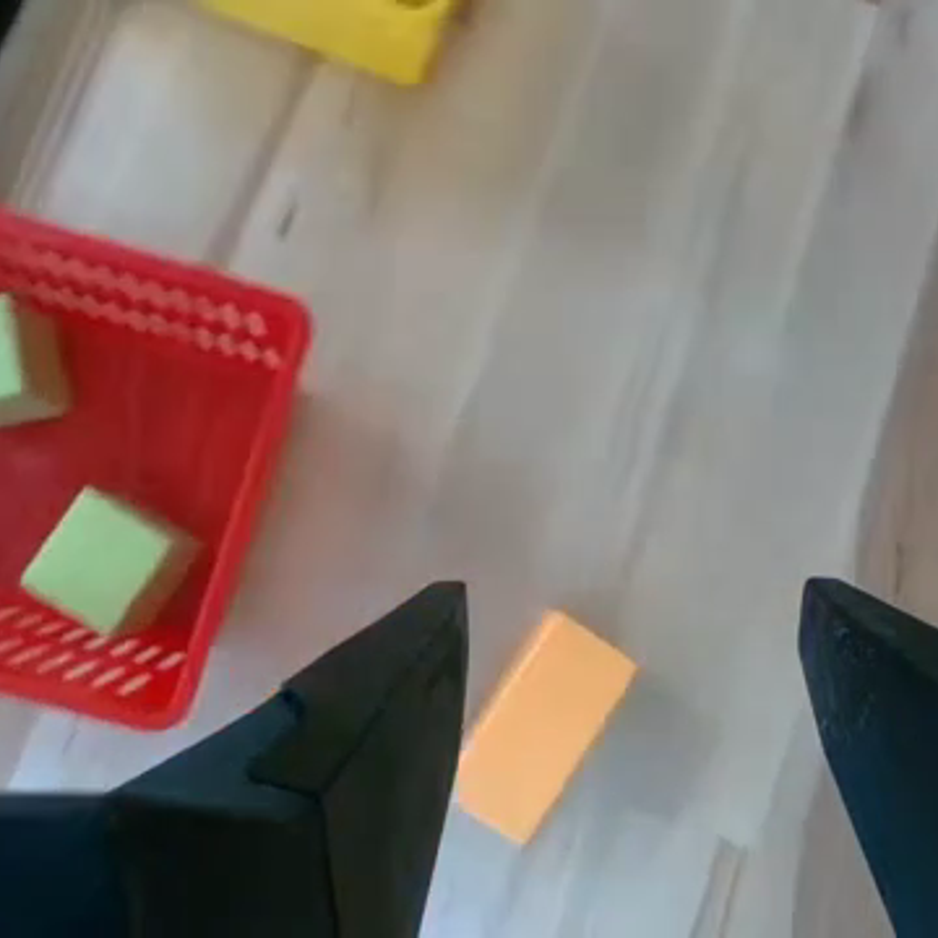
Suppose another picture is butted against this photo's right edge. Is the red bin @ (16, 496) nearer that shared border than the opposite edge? No.
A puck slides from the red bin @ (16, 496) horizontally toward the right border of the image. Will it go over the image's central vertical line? Yes.
